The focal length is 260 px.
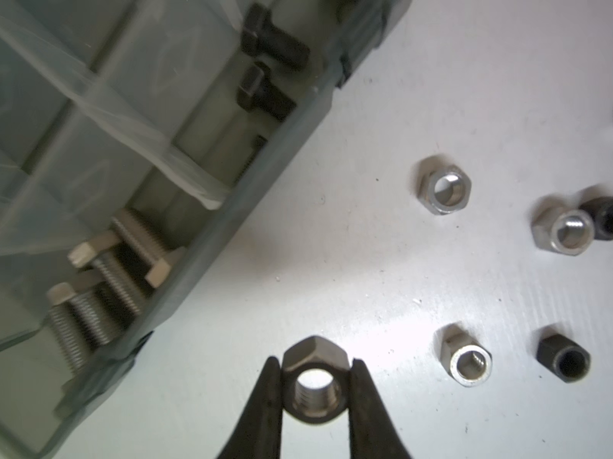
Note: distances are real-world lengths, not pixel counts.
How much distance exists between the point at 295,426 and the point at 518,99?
22.7 centimetres

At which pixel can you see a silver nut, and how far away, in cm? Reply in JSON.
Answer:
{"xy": [313, 351], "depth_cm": 8.8}

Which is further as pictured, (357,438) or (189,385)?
(189,385)

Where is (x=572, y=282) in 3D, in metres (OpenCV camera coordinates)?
(0.156, 0.029, 0.144)

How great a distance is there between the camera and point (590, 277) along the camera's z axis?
0.468 ft

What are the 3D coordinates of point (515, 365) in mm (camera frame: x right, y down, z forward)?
(127, 77, 151)

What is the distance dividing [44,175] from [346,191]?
5.33 inches

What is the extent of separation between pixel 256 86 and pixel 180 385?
0.17m

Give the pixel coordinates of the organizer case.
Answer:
(229, 222)

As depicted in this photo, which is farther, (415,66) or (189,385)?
(189,385)

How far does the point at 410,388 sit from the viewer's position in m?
0.16

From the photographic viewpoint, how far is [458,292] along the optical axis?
0.15 meters

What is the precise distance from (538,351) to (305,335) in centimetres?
13.9

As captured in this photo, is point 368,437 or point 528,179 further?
point 528,179

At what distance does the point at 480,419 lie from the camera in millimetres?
155

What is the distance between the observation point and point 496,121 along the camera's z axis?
0.14m

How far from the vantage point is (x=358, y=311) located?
0.16m

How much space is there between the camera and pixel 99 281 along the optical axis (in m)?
0.15

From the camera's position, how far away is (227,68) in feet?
0.49
